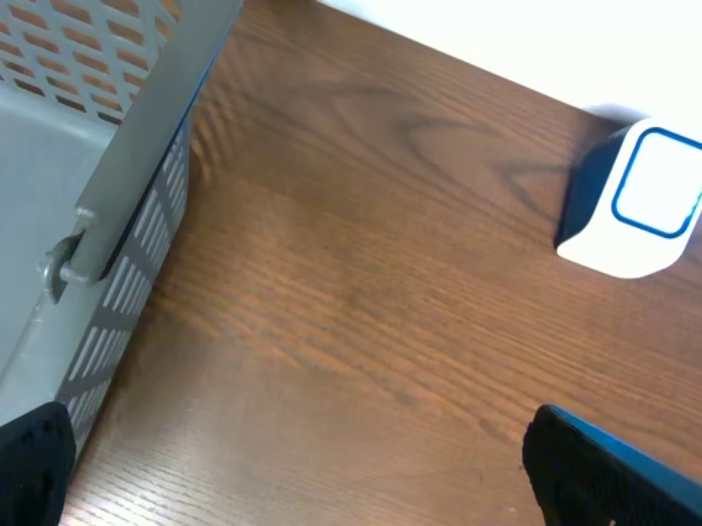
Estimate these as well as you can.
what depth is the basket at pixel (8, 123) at About 407 mm from the camera.
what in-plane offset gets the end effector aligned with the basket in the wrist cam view Move the gripper 250 mm left and 2 mm up.
